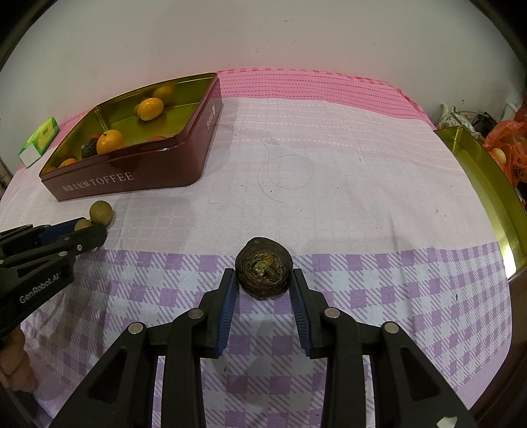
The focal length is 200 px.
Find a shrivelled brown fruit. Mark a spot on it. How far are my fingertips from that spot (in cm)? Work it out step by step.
Where the fingertips would meet: at (263, 279), depth ≈ 12.9 cm
Shrivelled brown fruit: at (264, 271), depth ≈ 11.0 cm
Ahead = object depth − fingertip depth = 11.0 − 12.9 = -1.9 cm
Right of the fingertips ≈ 0.0 cm
Down from the fingertips ≈ -1.0 cm
Total distance = √(ahead² + right² + down²) = √((-1.9)² + 0.0² + (-1.0)²) = 2.1 cm
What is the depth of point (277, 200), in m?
0.16
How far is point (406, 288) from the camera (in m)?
0.12
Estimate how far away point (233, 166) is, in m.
0.18
